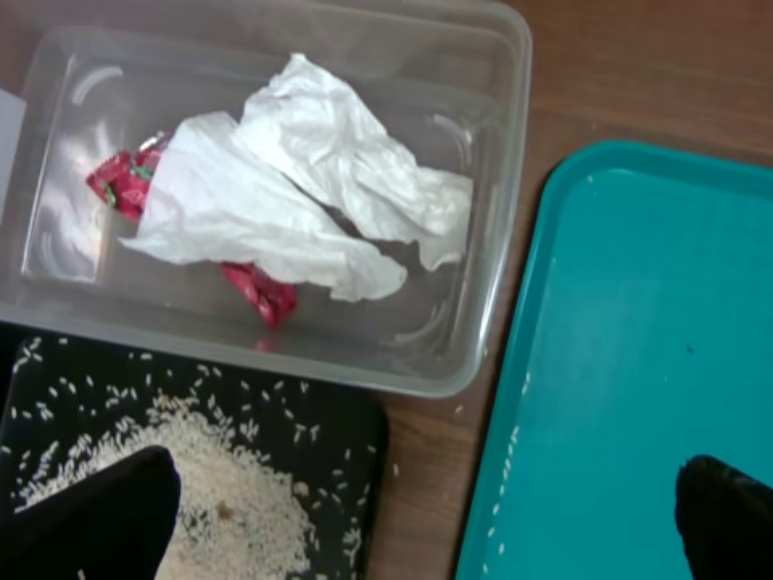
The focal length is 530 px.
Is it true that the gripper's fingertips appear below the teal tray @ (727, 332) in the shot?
Yes.

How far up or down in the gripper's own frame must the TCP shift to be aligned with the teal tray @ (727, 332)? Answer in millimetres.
Down 94 mm.

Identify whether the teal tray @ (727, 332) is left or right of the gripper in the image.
Right.

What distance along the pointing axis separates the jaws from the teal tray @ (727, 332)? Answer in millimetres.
210 mm.

